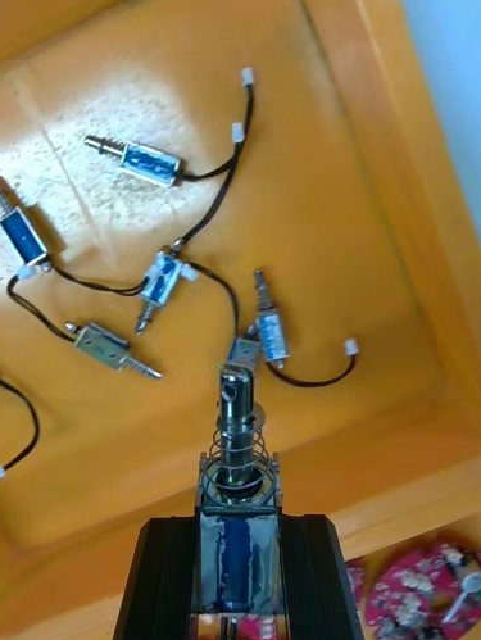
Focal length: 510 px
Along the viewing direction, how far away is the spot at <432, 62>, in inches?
Approximately 10.1 in.
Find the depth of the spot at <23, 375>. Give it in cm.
It's about 30.7 cm away.
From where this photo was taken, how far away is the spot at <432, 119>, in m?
0.204 m, roughly.
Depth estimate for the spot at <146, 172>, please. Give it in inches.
10.4 in from the camera.
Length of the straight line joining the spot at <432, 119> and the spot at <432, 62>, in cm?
That's roughly 7.7 cm.
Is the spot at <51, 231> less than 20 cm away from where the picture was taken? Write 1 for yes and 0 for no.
0
